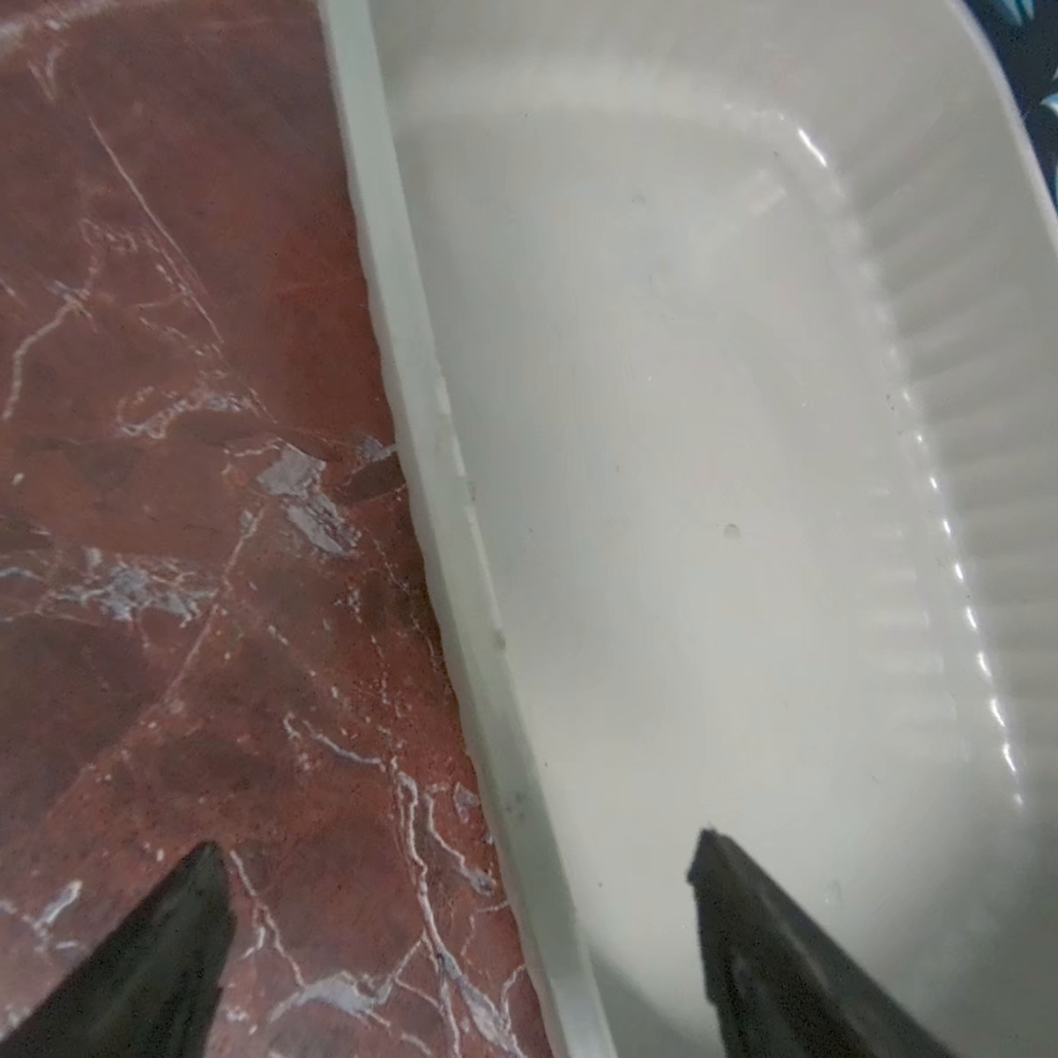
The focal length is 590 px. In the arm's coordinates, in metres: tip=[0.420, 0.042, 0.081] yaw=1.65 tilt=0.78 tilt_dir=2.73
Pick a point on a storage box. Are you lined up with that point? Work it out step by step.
Storage box: pixel (671, 458)
Going straight down, the gripper lands at: (355, 784)
Error right in the image ≈ 0.108 m
Error up in the image ≈ 0.094 m
Image right, in the arm's axes = (cos(yaw), sin(yaw)) = (cos(1.65), sin(1.65)) = (-0.079, 0.997)
Image up, in the arm's axes = (-sin(yaw), cos(yaw)) = (-0.997, -0.079)
Move = error right × image right + error up × image up = 0.108 × (-0.079, 0.997) + 0.094 × (-0.997, -0.079) = (-0.102, 0.100) m
Target = tip + move = (0.420, 0.042) + (-0.102, 0.100) = (0.318, 0.142) m
Distance to move = √((-0.102)² + 0.100²) = 0.143 m
Lined up (within 0.02 m)? 0.143 ≥ 0.02, so no
